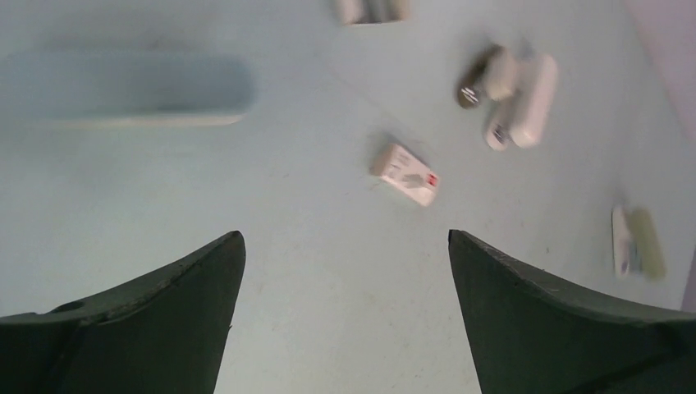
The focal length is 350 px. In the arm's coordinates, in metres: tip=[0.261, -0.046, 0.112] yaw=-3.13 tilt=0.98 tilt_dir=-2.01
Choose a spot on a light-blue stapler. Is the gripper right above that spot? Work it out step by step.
Light-blue stapler: pixel (122, 86)
Spot straight below the gripper: (262, 220)
Offset right in the image ≈ -0.078 m
Offset up in the image ≈ 0.079 m
Image right, in the arm's axes = (cos(yaw), sin(yaw)) = (cos(-3.13), sin(-3.13)) = (-1.000, -0.012)
Image up, in the arm's axes = (-sin(yaw), cos(yaw)) = (0.012, -1.000)
Move = offset right × image right + offset up × image up = -0.078 × (-1.000, -0.012) + 0.079 × (0.012, -1.000) = (0.079, -0.078) m
Goal = tip + move = (0.261, -0.046) + (0.079, -0.078) = (0.340, -0.124) m
Distance to move = √(0.079² + (-0.078)²) = 0.111 m
Lined up (within 0.02 m)? 0.111 ≥ 0.02, so no
